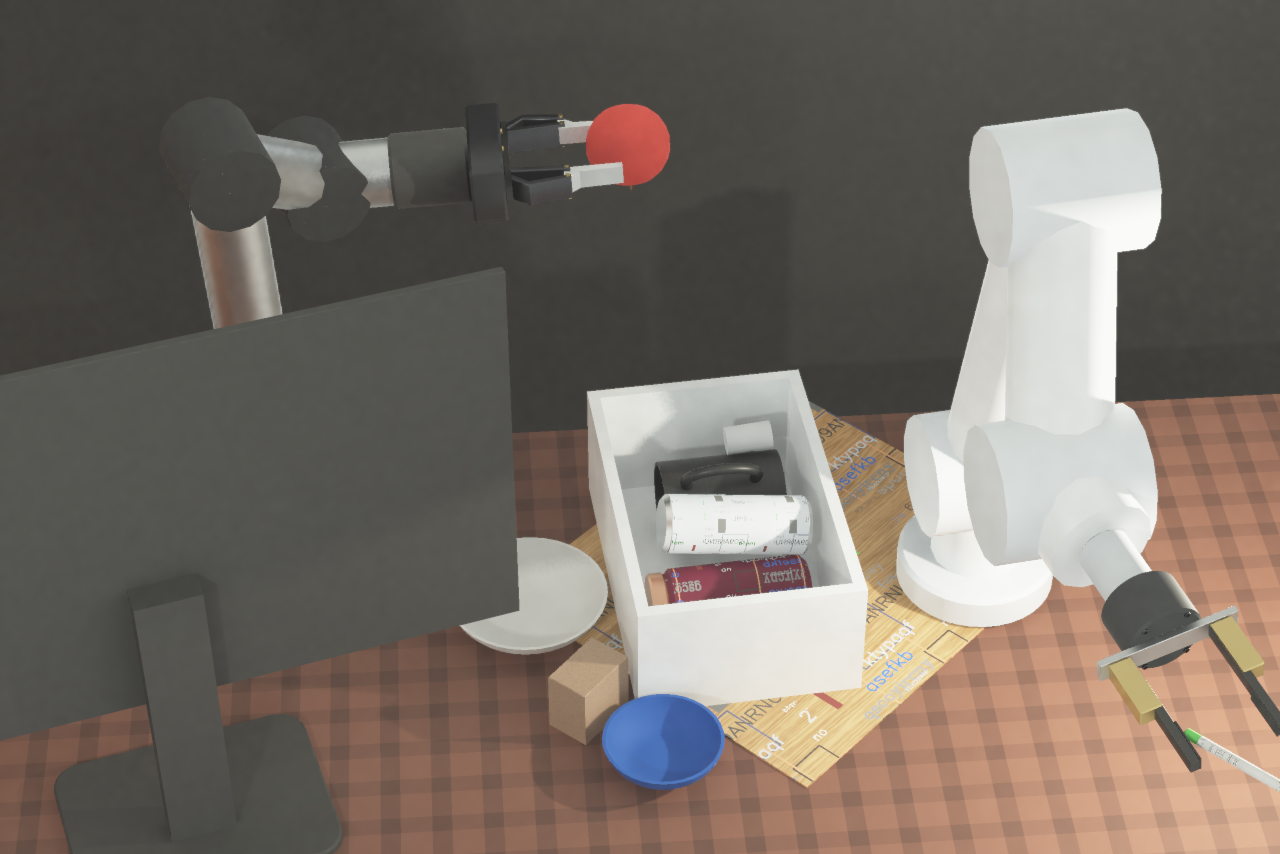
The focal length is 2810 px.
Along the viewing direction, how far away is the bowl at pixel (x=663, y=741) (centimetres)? In camera coordinates, the bowl at pixel (x=663, y=741) has a depth of 243 cm.
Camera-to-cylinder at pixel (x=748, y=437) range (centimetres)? The cylinder at pixel (x=748, y=437) has a depth from the camera of 259 cm.
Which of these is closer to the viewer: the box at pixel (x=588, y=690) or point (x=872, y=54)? Of the box at pixel (x=588, y=690) and point (x=872, y=54), the camera is closer to the box at pixel (x=588, y=690).
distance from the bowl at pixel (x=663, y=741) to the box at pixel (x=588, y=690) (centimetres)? Measured point to point, the bowl at pixel (x=663, y=741) and the box at pixel (x=588, y=690) are 9 cm apart.
